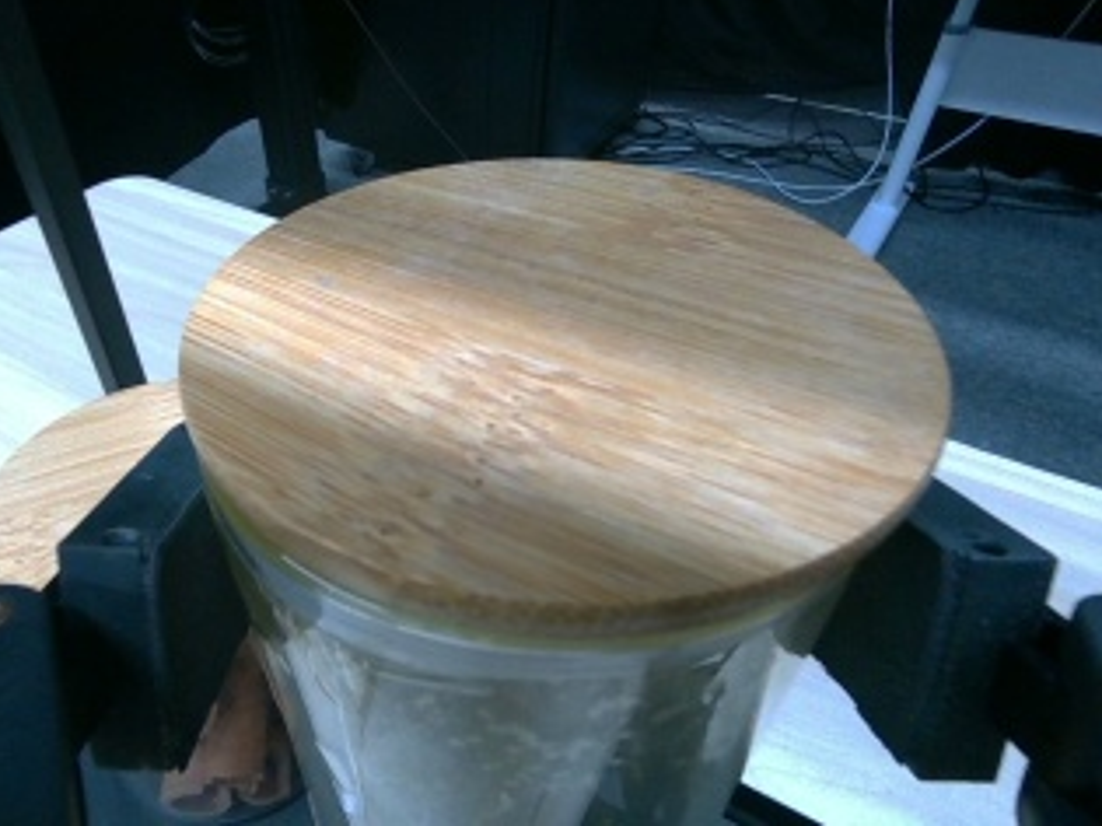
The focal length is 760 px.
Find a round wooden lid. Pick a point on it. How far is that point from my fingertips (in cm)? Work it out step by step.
Where the fingertips would meet: at (506, 464), depth ≈ 11.2 cm
Round wooden lid: at (564, 386), depth ≈ 6.2 cm
Forward = object depth − fingertip depth = 6.2 − 11.2 = -5.0 cm
Right of the fingertips ≈ 0.1 cm
Down from the fingertips ≈ -1.0 cm
Total distance = √(forward² + right² + down²) = √((-5.0)² + 0.1² + (-1.0)²) = 5.1 cm
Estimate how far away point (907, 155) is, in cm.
155.7
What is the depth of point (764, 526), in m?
0.05
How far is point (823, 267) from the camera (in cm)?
7.3
